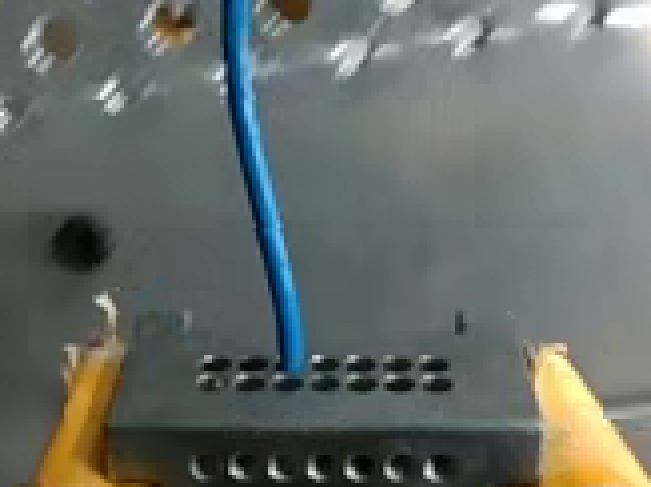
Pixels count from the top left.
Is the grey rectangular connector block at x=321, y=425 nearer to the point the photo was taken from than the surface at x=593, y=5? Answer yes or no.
yes
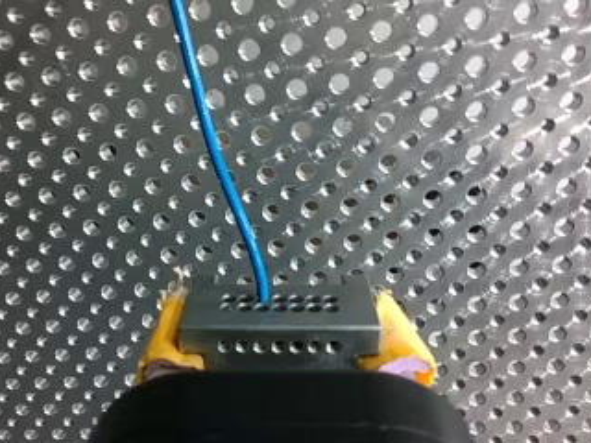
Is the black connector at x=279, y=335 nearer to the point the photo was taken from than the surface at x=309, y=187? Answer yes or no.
yes
